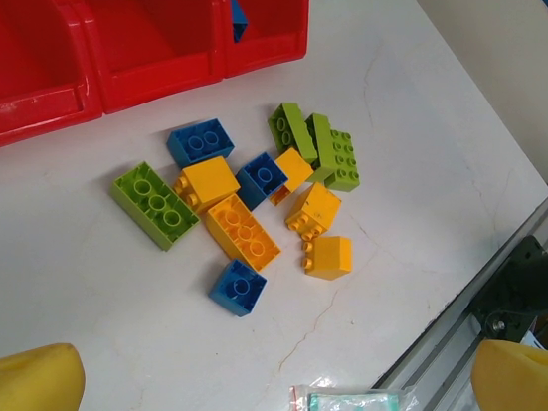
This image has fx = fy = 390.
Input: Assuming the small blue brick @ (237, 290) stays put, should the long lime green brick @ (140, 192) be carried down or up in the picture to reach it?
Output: down
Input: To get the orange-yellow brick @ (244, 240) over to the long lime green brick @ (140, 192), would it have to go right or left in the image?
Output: left
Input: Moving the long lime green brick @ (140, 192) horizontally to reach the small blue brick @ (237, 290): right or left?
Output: right
